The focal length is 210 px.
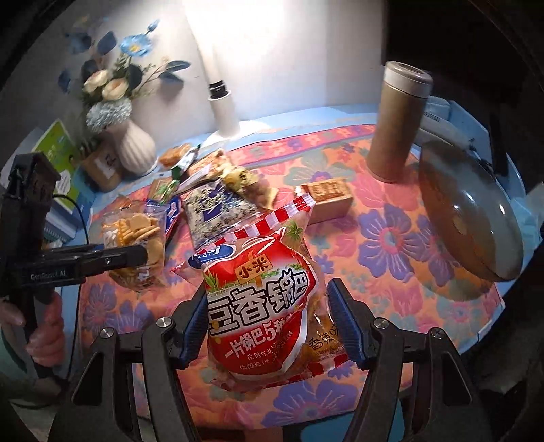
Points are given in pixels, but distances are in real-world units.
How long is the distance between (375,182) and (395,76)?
0.181 m

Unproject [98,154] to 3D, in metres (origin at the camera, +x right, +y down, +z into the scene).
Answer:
(-0.417, -0.175, 0.357)

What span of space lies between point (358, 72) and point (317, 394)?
2.124 feet

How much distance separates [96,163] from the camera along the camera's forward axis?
364mm

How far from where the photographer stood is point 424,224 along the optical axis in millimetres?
262

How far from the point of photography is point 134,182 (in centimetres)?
43.3

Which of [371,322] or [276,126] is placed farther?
[276,126]

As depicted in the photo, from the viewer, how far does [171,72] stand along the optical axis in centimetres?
32.0

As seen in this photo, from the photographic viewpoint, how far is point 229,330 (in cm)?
9.0

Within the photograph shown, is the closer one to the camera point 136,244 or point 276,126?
point 136,244

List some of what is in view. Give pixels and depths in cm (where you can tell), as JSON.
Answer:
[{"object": "round grey-brown pan lid", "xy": [472, 210]}, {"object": "pale lid", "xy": [407, 81], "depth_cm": 16.8}, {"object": "small brown labelled jar", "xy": [102, 165], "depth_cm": 38.0}, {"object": "white cylindrical lamp post", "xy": [222, 105], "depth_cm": 35.9}, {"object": "green-and-white booklet", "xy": [56, 144]}, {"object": "white ribbed ceramic vase", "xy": [135, 148], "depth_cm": 37.1}]

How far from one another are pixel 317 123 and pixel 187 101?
308mm

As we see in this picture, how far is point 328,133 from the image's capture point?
0.389 m

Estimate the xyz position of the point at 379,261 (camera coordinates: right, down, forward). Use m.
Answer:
(0.145, 0.046, 0.249)

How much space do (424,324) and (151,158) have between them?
59.9cm

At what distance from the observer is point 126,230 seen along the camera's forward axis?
16.0cm

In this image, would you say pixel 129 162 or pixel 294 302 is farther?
pixel 129 162

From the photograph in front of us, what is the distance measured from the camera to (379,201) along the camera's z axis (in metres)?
0.295
